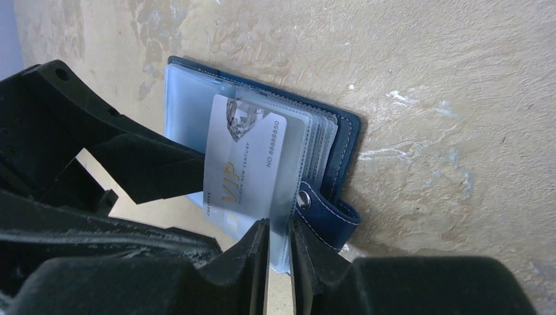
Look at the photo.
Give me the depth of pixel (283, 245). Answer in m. 0.163 metres
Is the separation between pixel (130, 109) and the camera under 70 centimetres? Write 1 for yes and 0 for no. 1
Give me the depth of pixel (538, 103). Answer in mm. 91 millimetres
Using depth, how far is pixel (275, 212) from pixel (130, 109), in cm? 21.7 centimetres
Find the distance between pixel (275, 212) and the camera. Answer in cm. 15.6 centimetres
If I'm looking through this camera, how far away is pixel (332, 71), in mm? 136 millimetres
